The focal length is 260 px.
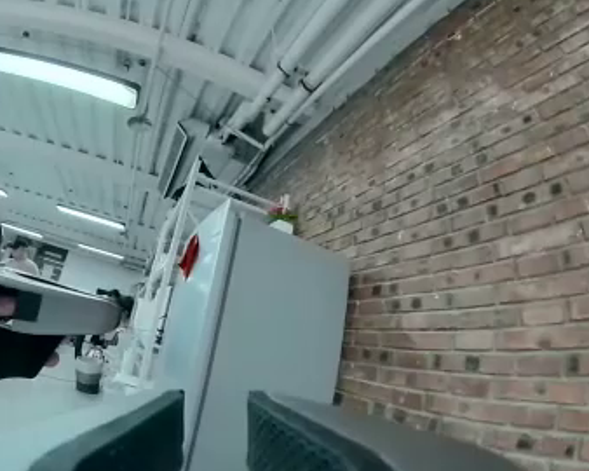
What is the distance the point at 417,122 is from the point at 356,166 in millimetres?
350

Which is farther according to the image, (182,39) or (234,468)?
(182,39)

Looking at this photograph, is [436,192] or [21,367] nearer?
[21,367]

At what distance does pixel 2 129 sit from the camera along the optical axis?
1.891 metres

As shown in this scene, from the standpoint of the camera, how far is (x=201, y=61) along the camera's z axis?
151.4 centimetres

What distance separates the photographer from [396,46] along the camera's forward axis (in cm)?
125.4

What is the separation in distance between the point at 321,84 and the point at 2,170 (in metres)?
4.933

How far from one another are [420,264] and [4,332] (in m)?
1.003

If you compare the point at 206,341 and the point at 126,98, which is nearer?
the point at 206,341

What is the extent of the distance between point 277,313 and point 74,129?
3034mm

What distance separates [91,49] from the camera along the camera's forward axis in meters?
1.397

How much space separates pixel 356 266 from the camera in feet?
3.679

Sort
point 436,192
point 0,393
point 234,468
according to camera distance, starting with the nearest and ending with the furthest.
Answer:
point 234,468, point 436,192, point 0,393

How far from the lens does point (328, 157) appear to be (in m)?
1.558

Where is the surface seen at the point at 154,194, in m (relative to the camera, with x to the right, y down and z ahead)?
(-1.955, -0.629, 3.380)

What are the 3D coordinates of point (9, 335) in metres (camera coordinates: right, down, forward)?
(-0.195, 0.070, 0.106)

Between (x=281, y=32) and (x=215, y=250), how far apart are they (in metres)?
1.565

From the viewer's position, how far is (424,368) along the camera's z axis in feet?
2.427

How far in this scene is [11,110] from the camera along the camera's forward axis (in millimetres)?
1693

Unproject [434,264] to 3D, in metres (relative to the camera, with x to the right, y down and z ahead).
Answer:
(0.452, 0.084, 0.850)

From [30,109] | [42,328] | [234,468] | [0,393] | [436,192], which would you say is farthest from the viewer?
[30,109]

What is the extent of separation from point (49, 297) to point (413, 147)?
120.4cm

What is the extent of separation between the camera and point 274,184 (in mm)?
2079
